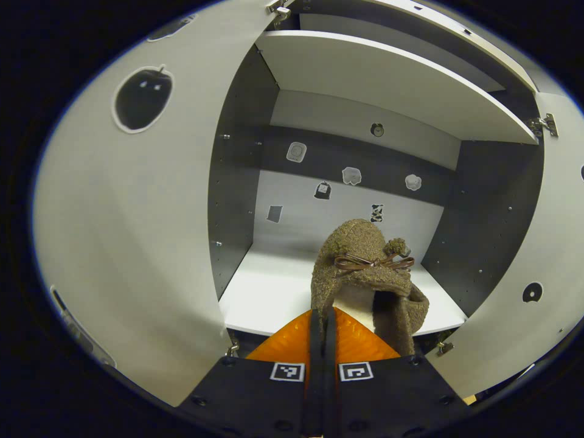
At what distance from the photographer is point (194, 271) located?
0.577ft

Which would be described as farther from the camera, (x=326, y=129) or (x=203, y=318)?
(x=326, y=129)

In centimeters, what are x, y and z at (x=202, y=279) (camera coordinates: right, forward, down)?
(-10.2, 19.2, 7.5)

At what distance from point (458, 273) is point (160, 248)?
0.540 meters

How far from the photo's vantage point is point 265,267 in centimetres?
42.9

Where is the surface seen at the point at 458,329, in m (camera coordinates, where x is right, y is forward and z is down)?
(0.341, 0.230, 0.272)

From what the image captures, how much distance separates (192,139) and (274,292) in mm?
314

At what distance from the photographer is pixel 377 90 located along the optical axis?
273 mm

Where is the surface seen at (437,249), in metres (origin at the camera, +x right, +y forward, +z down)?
(0.404, 0.427, 0.097)

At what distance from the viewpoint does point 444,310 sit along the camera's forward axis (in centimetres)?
27.5

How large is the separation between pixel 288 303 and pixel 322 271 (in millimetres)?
197

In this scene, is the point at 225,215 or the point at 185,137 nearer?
the point at 185,137

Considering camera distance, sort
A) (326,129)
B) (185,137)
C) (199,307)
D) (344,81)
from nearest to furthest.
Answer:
(185,137) → (199,307) → (344,81) → (326,129)

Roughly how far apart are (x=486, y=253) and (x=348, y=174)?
0.382 m

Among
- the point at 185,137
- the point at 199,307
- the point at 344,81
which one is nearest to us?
the point at 185,137

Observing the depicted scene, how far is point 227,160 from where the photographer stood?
256 mm

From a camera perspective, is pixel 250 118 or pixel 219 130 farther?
pixel 250 118

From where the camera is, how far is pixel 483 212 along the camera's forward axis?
26.8cm

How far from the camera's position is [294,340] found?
93 mm

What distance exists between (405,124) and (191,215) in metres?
0.483

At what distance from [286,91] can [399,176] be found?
0.373 m

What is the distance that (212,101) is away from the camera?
13.3 cm

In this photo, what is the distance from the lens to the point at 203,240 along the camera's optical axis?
0.625 ft
